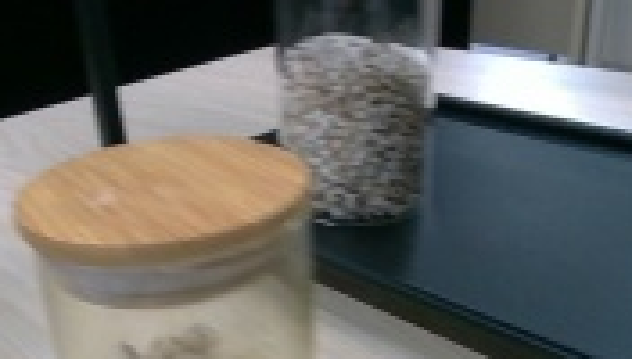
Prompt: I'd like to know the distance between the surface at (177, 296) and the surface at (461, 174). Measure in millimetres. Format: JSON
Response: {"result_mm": 266}

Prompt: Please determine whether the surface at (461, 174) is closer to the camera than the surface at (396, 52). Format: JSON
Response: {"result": false}

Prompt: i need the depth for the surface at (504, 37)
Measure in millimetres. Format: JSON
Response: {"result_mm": 2223}

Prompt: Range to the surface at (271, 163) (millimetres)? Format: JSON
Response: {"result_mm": 213}

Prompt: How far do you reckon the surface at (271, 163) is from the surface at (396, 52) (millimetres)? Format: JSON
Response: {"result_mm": 151}

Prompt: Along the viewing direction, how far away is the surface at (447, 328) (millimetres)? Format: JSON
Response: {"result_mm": 299}

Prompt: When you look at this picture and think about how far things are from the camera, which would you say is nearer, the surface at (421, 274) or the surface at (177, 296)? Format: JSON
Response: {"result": "surface at (177, 296)"}

